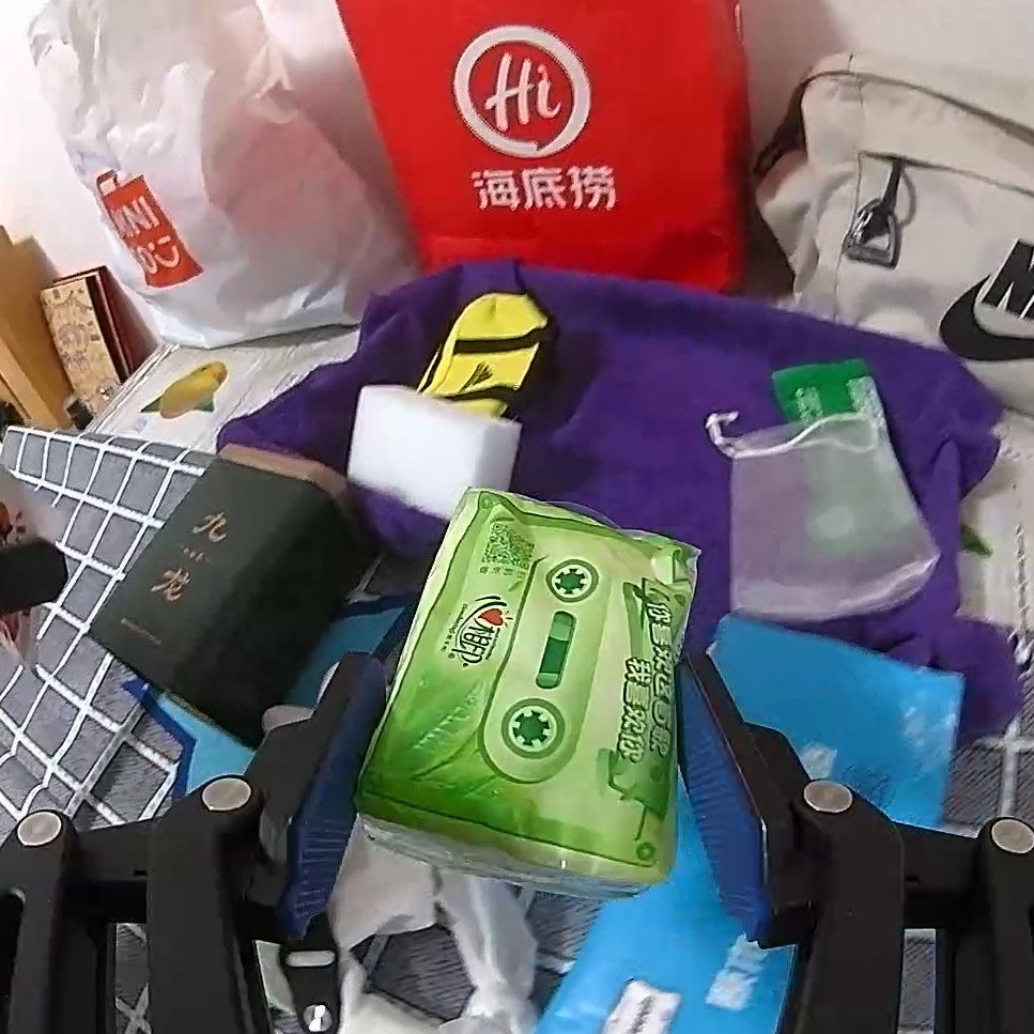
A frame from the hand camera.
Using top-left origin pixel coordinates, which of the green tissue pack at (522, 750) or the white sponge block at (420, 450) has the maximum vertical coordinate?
the green tissue pack

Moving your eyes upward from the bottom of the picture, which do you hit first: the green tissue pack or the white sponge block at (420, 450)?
the green tissue pack

